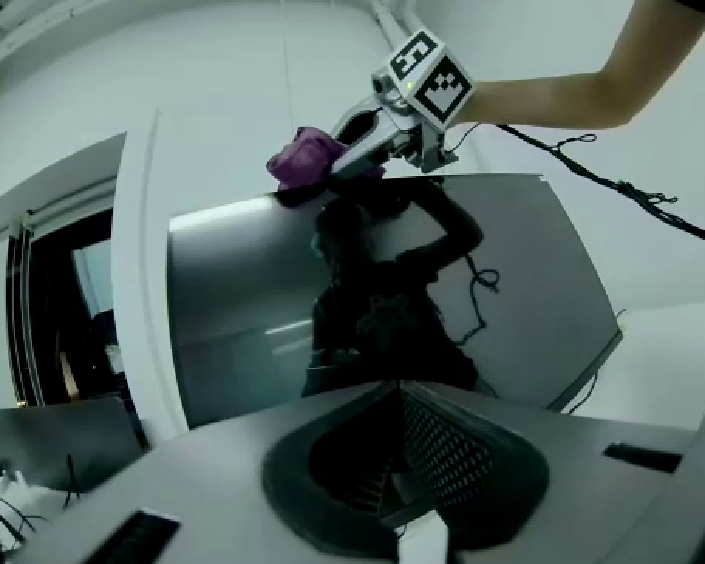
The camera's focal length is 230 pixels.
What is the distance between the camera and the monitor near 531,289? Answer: approximately 26.4 cm
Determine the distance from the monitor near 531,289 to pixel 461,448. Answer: approximately 29.1 cm
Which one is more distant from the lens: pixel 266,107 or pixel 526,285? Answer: pixel 266,107
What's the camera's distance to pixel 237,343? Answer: approximately 21.2 cm
